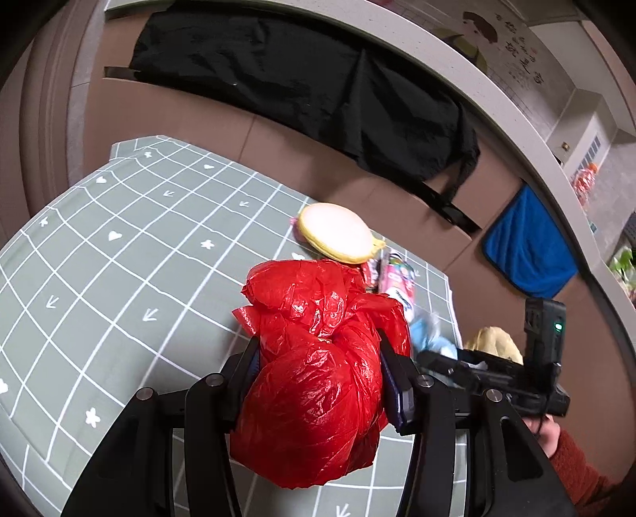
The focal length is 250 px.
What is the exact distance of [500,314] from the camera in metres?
0.505

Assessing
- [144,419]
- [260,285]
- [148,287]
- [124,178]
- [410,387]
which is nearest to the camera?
[144,419]

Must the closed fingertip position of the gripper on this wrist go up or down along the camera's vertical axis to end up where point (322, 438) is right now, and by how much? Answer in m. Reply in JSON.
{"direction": "down", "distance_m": 0.017}

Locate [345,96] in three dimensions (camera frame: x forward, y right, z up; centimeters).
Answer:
(27.3, 3.6, 23.4)

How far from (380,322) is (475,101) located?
34.7 cm

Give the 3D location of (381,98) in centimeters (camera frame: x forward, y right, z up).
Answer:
(27.6, 8.9, 24.1)

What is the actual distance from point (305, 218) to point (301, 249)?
0.129ft

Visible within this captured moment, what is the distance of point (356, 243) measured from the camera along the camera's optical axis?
0.307 meters

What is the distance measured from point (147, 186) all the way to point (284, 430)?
0.318 metres

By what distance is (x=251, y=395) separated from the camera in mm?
72

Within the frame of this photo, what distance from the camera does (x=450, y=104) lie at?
0.254m

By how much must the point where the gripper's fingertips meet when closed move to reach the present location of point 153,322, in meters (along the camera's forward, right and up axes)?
(0.028, -0.130, -0.008)

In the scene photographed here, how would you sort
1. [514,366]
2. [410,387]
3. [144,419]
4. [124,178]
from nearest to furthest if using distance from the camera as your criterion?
1. [144,419]
2. [410,387]
3. [514,366]
4. [124,178]

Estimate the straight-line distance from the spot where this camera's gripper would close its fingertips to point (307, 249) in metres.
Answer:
0.186

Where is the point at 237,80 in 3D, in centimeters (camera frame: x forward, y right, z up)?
(27.1, -12.1, 28.2)

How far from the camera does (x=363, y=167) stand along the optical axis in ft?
1.130

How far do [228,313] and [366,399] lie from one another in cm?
15.4

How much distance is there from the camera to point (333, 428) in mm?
64

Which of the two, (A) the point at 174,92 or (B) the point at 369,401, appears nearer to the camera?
(B) the point at 369,401

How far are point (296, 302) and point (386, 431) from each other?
175 mm

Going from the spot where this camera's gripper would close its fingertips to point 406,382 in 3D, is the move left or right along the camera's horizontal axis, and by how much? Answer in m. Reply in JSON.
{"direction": "right", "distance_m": 0.032}

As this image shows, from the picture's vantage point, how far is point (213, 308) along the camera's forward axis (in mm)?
194

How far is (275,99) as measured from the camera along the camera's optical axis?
0.292 m

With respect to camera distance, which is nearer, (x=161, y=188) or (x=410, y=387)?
(x=410, y=387)

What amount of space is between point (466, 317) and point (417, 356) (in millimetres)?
406

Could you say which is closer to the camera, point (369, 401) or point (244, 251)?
point (369, 401)

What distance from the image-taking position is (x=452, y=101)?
0.821 feet
